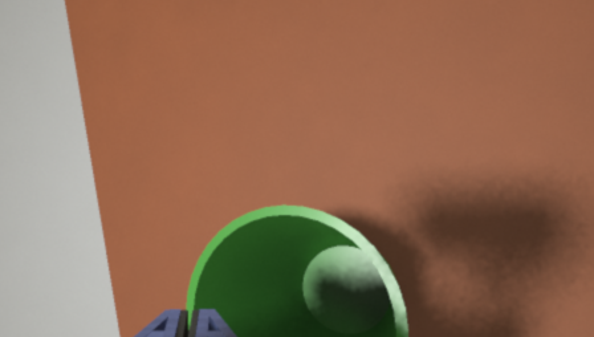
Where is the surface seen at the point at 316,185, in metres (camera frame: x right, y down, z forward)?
(0.009, 0.010, 0.230)

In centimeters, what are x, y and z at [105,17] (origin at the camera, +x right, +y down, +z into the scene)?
(-14.2, -11.0, 29.8)

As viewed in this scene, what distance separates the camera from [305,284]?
0.718 feet

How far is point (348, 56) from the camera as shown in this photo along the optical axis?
237 millimetres

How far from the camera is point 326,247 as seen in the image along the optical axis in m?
0.21

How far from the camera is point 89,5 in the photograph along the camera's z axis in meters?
0.30

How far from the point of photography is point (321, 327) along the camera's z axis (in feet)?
0.69

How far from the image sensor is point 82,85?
0.29 metres

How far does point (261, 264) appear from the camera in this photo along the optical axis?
6.82 inches

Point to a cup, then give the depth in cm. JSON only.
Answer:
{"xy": [309, 312], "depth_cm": 21.4}

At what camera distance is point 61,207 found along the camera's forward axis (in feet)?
3.76
